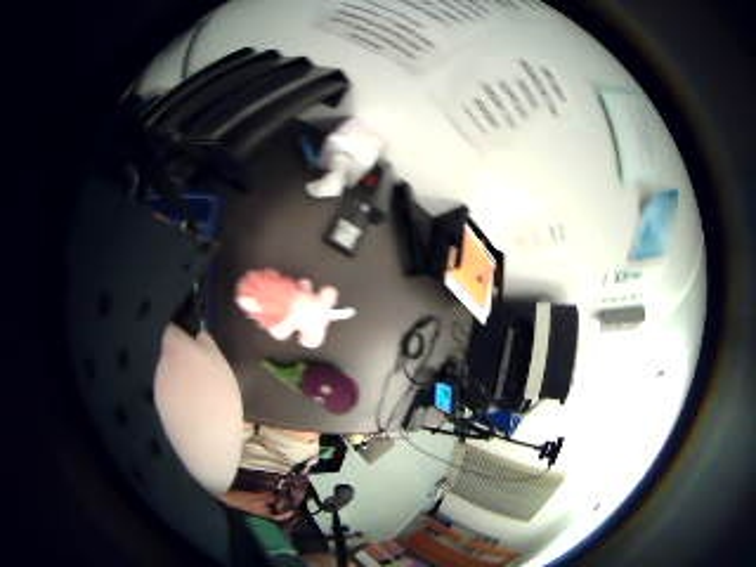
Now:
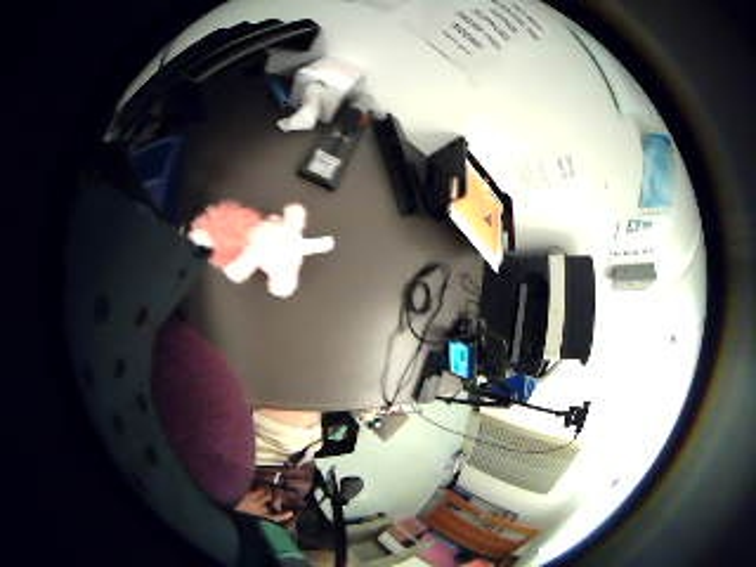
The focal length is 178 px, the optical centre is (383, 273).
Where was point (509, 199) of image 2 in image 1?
[502, 256]
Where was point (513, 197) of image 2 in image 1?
[507, 253]
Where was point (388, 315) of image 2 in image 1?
[386, 358]
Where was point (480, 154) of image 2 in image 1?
[480, 219]
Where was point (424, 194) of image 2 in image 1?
[426, 256]
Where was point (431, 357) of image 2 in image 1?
[419, 394]
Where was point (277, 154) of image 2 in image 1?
[304, 216]
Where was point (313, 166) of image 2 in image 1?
[336, 234]
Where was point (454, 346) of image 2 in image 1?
[440, 386]
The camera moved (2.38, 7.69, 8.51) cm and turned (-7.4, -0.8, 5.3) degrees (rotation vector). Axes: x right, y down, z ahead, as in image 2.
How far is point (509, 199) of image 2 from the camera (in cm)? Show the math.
Same point in image 1: (502, 256)
Lens distortion: too large to triangulate
Depth by eye ≈ 55.2 cm
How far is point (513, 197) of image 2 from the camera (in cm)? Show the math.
Same point in image 1: (507, 253)
Lens distortion: too large to triangulate
Depth by eye ≈ 55.0 cm
